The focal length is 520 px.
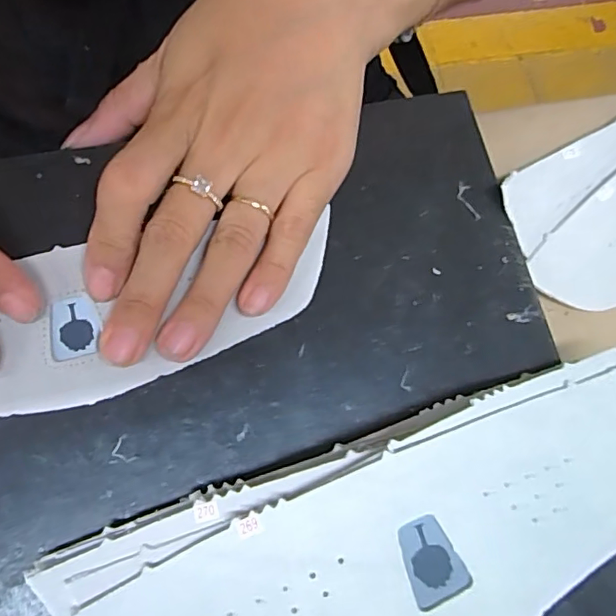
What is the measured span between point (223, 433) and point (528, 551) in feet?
0.341

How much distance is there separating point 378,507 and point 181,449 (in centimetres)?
7.1

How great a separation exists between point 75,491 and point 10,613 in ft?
0.135

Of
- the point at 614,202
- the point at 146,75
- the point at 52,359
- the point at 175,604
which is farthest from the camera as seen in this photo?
the point at 614,202

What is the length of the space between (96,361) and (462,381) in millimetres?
136

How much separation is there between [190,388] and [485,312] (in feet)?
0.390

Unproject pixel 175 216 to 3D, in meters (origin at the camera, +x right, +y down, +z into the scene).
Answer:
(-0.046, -0.032, 0.180)

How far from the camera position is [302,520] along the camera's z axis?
0.156m

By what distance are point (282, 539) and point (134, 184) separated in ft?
0.399

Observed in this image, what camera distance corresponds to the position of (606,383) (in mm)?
198

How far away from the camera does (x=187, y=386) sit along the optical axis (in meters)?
0.189

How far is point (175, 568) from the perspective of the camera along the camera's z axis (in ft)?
0.505

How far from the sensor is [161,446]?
0.181 m

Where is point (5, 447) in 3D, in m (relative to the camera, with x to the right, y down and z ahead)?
(-0.104, 0.048, 0.173)

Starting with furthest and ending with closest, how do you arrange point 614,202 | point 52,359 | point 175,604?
point 614,202, point 52,359, point 175,604

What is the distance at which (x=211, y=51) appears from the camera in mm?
185

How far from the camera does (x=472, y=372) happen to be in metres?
0.206

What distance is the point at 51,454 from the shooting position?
0.175 meters

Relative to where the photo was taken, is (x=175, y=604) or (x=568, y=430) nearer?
(x=175, y=604)

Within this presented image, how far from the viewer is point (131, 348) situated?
178 mm

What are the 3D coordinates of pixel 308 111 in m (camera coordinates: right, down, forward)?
(0.000, -0.070, 0.187)

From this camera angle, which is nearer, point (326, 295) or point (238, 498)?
point (238, 498)

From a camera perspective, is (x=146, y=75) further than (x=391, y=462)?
Yes
